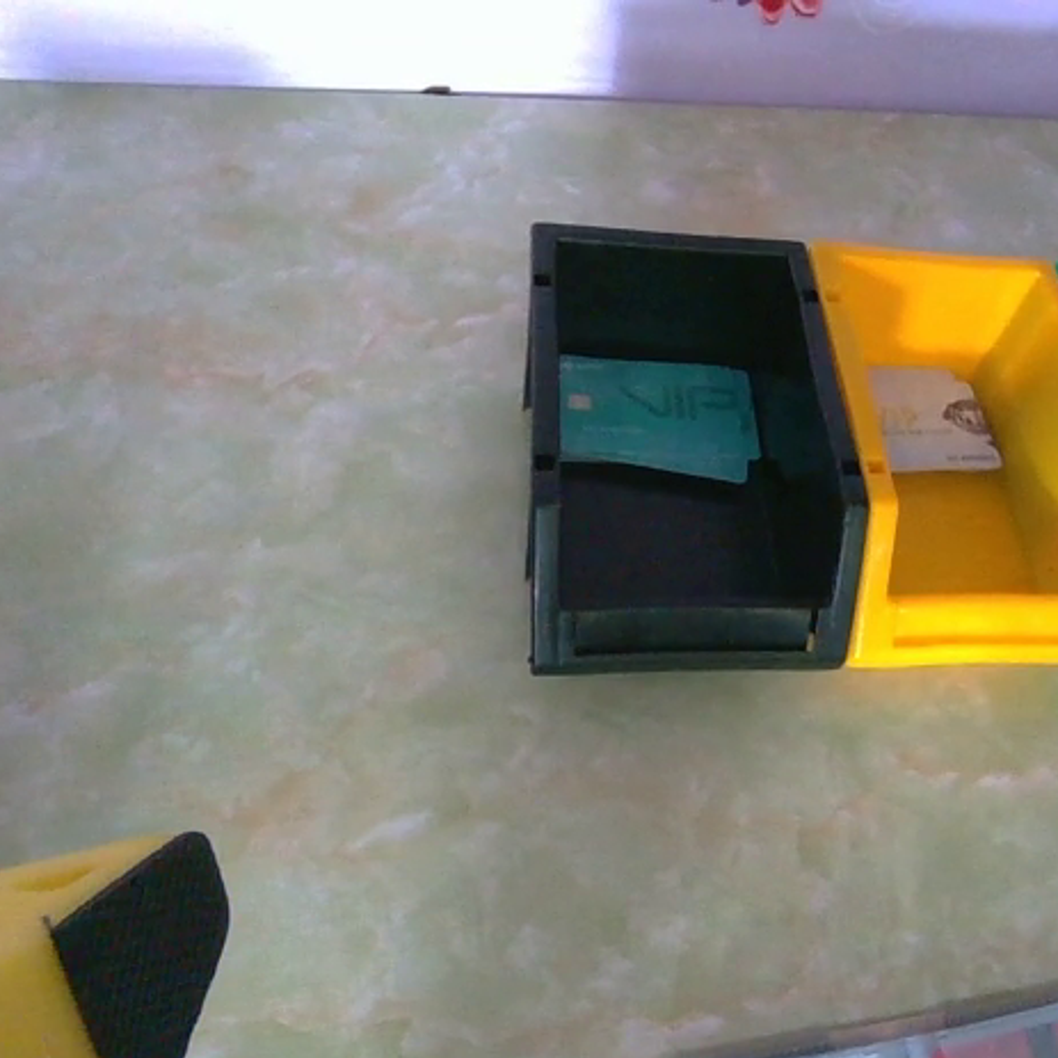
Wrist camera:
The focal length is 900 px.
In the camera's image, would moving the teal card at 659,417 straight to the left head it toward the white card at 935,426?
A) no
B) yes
A)
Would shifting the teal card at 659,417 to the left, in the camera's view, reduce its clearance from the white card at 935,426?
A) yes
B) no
B)
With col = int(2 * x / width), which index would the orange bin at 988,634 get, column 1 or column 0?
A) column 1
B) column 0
A)
